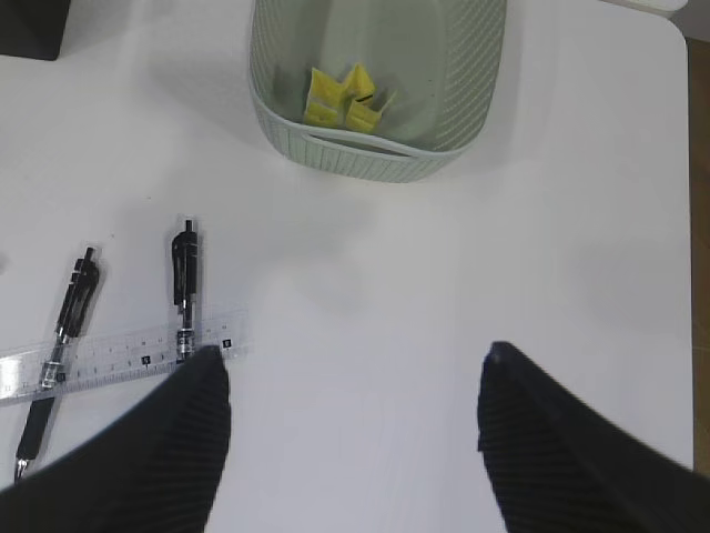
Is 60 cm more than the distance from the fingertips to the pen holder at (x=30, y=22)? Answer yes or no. yes
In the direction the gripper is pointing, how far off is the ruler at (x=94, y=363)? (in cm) Roughly 18.4 cm ahead of the tips.
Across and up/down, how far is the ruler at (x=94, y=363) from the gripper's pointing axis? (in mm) To center the ruler at (x=94, y=363) on the tool axis, the gripper moves 157 mm to the left and 134 mm down.
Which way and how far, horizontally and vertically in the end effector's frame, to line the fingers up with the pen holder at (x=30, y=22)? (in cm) To center the pen holder at (x=30, y=22) on the tool axis, the gripper moves 20.1 cm to the left and 5.8 cm up.
